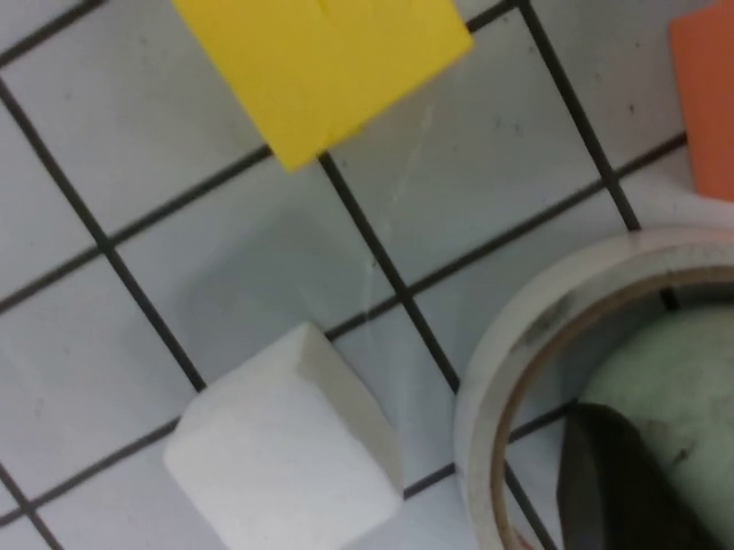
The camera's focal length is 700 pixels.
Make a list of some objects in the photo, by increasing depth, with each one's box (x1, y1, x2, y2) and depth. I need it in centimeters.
1. yellow cube: [173, 0, 473, 170]; 11.8 cm
2. orange cube: [671, 2, 734, 202]; 12.7 cm
3. white cube: [164, 324, 403, 550]; 13.6 cm
4. white tape roll: [454, 229, 734, 550]; 13.9 cm

